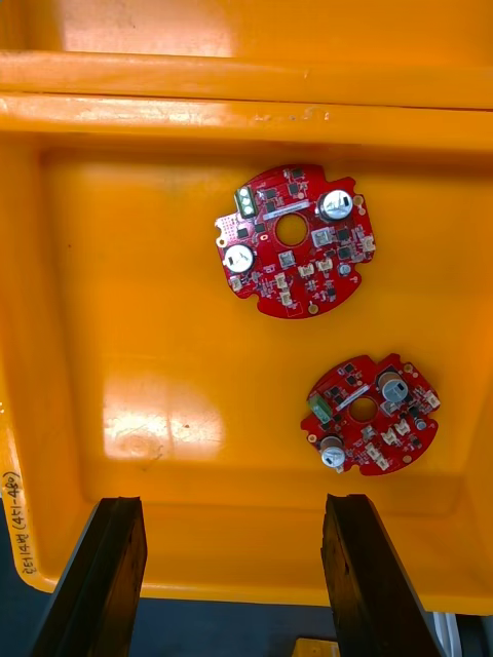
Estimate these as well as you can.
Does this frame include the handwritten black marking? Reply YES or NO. YES
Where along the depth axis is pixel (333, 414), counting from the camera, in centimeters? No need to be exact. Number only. 28
